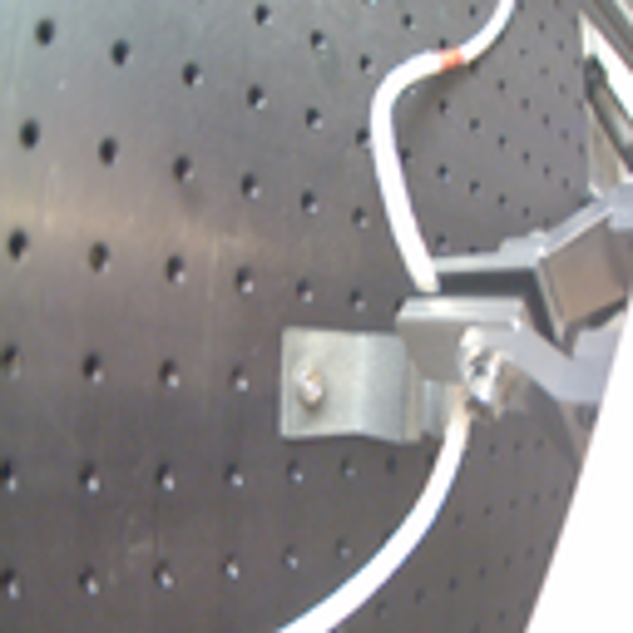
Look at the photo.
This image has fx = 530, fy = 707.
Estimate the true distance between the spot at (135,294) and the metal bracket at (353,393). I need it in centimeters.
~8.5 centimetres
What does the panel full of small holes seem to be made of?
It seems to be made of dark metal.
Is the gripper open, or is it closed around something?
The gripper appears to be closed around the white cable.
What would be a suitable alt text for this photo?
A white cable with a small orange-red mark runs past metal jaws and a bracket in front of a dark perforated board.
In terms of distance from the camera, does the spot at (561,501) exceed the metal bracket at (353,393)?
yes
